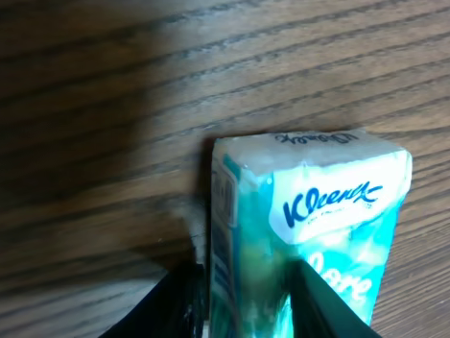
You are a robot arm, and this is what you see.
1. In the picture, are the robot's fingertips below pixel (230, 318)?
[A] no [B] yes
A
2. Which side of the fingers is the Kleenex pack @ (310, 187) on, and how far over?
1.7 centimeters right
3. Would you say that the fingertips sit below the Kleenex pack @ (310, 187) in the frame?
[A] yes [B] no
A
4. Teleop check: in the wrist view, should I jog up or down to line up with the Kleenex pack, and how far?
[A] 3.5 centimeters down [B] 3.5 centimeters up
B
